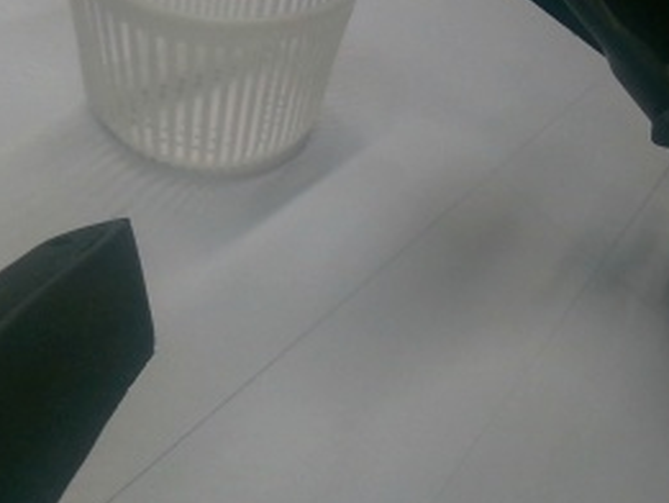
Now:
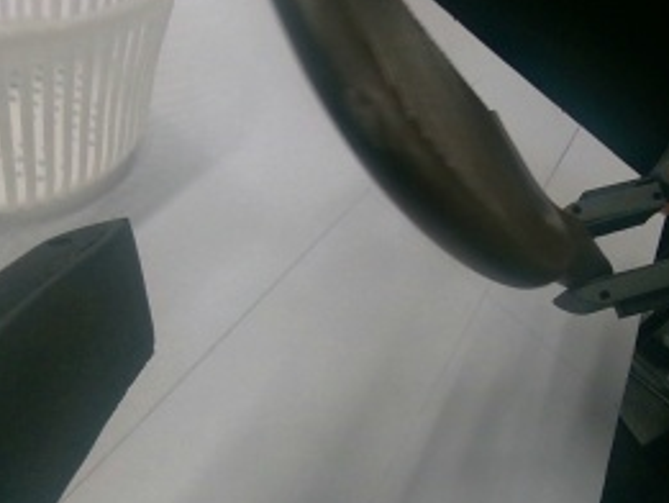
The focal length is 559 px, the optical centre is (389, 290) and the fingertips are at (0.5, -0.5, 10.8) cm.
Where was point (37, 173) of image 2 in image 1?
[237, 143]
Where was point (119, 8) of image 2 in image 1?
[303, 13]
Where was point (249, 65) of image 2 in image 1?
[397, 73]
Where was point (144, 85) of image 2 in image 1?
[318, 83]
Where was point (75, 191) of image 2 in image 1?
[260, 160]
